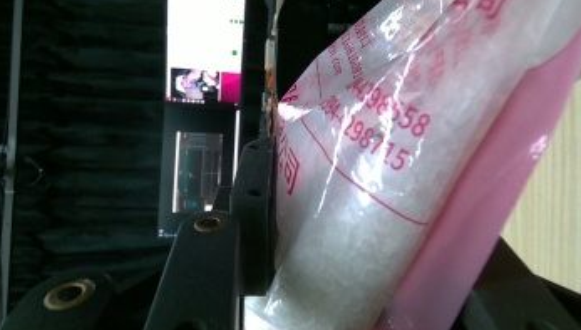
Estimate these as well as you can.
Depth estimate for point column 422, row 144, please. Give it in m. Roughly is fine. 0.07 metres
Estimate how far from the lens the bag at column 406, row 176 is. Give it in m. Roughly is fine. 0.07 metres
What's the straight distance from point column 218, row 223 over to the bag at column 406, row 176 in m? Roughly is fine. 0.04 metres
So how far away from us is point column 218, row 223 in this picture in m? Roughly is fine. 0.08 metres
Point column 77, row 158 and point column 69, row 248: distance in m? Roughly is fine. 0.57 metres
